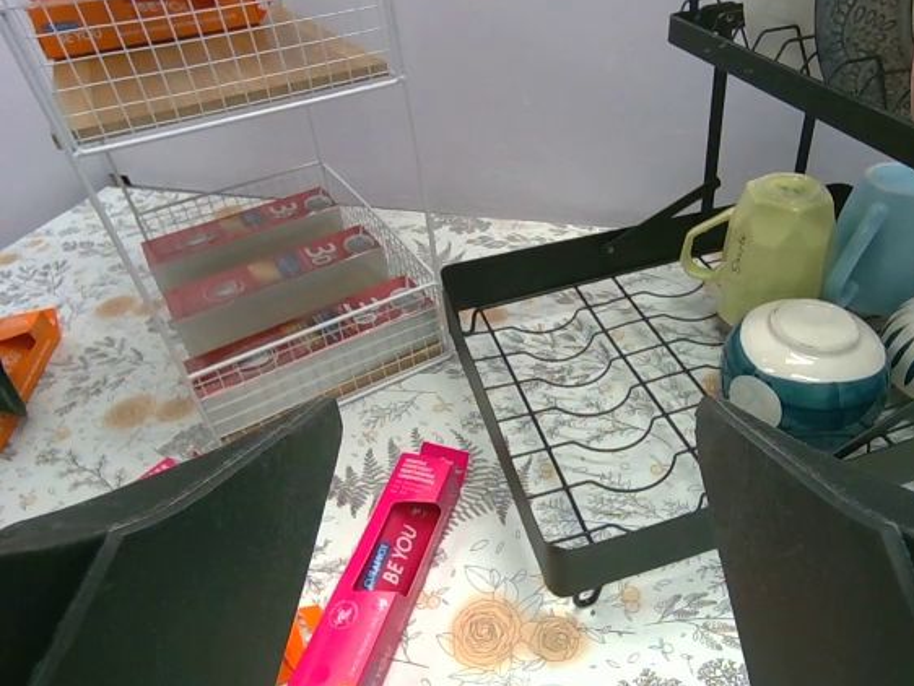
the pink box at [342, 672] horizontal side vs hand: left
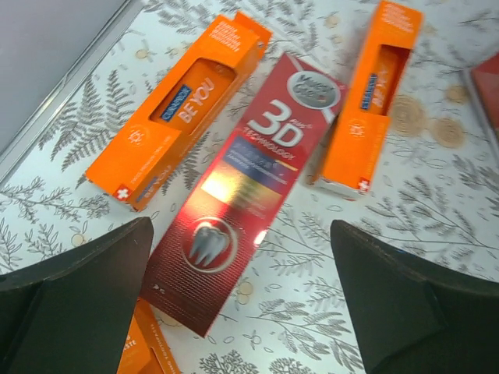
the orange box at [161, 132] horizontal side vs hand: left
